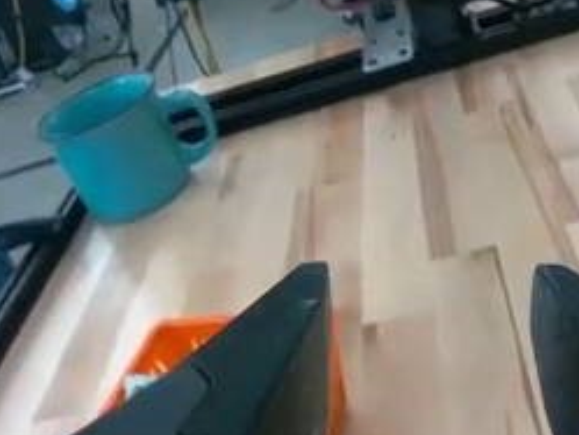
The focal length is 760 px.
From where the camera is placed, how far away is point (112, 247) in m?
0.64

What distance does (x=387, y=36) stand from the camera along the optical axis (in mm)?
692

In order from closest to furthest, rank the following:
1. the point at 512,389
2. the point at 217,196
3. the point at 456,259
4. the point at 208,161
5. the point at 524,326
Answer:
the point at 512,389 → the point at 524,326 → the point at 456,259 → the point at 217,196 → the point at 208,161

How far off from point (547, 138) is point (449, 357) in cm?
21.2

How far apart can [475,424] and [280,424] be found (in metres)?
0.31

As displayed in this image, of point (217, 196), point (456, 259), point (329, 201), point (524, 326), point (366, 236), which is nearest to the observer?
point (524, 326)

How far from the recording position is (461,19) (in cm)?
67.1

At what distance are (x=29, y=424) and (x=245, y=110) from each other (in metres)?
0.36

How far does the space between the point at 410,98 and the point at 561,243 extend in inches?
10.28

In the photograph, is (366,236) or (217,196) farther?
(217,196)

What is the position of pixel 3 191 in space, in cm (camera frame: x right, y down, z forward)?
(-117.3, -11.2, 324.2)

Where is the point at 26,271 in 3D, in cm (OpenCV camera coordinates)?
(-21.1, 4.2, 63.7)

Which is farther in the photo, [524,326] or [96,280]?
[96,280]

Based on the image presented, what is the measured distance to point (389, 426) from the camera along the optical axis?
1.246 ft

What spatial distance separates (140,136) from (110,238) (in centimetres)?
9.2

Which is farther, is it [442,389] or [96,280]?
[96,280]

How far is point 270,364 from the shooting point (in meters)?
0.07

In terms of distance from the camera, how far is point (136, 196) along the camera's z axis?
0.66m

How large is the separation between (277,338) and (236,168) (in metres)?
0.60

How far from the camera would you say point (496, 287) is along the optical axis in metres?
0.43

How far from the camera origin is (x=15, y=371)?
547mm

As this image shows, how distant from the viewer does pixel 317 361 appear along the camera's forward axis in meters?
0.09

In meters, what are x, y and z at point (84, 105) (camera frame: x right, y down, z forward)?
(-0.184, -0.102, 0.700)
